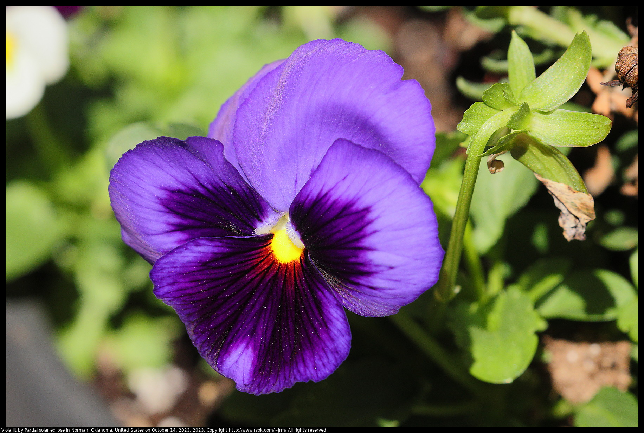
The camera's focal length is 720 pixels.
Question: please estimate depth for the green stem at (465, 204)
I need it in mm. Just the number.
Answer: 125

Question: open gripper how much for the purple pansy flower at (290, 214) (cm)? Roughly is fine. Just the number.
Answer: 6

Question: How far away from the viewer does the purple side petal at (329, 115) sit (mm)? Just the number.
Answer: 123

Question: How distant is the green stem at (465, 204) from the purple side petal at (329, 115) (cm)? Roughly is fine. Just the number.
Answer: 3

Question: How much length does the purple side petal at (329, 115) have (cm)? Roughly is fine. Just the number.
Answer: 3

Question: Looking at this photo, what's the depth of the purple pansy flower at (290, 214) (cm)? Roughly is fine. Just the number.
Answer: 13

